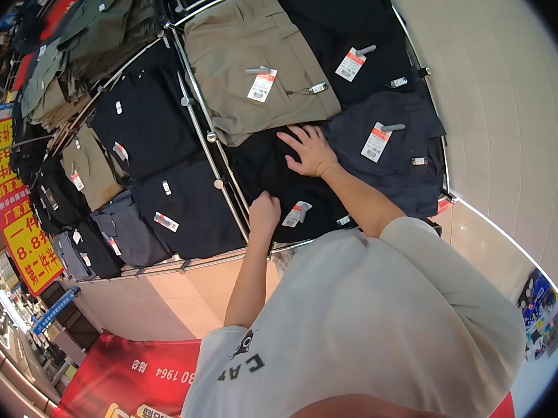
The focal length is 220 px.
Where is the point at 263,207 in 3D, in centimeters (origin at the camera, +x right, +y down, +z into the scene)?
(-3.7, -0.4, 49.8)

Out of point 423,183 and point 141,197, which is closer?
point 423,183

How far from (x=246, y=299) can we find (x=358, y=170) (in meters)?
0.40

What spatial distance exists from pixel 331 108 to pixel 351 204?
0.23m

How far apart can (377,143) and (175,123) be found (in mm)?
521

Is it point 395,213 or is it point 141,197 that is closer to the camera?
point 395,213

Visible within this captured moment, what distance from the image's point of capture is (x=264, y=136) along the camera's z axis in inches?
19.73

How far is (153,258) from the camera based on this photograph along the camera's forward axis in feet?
2.50

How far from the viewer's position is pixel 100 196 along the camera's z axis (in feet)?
2.02

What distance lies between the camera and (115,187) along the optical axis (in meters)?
0.61

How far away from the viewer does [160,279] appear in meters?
1.84

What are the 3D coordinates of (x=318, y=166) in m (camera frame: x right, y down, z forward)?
(0.099, -0.106, 0.518)

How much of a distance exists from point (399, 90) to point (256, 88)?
356 millimetres

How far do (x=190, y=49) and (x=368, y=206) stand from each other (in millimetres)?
564

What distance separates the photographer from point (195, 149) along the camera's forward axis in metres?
0.54

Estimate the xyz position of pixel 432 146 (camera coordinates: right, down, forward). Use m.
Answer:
(0.401, -0.161, 0.437)

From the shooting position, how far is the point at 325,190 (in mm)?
548

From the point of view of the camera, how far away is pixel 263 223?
472mm

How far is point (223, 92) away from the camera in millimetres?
468

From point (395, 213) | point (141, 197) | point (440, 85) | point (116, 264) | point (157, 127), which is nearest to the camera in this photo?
point (395, 213)

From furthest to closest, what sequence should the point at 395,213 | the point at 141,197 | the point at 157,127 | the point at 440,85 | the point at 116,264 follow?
the point at 116,264 > the point at 141,197 > the point at 157,127 > the point at 440,85 > the point at 395,213

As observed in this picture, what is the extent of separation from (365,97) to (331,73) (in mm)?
98

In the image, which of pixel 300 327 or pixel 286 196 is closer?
pixel 300 327
